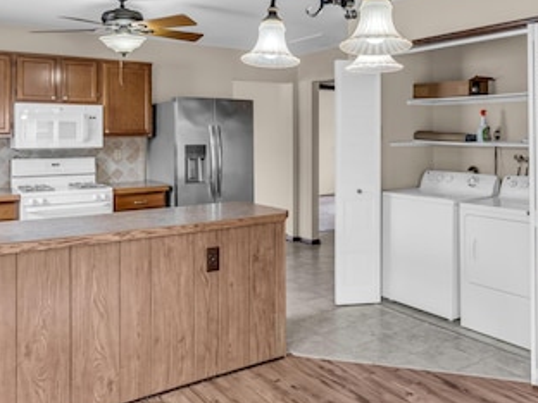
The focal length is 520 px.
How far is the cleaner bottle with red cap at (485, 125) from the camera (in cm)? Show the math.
Opposite edges: (480, 109), (488, 142)
Physical size ≈ 26.6 cm
Size in the image = sqrt((488 - 480)^2 + (142 - 109)^2) = 34 px
Depth = focal length * physical size / size in the image = 520 * 26.6 / 34 = 406.8 cm
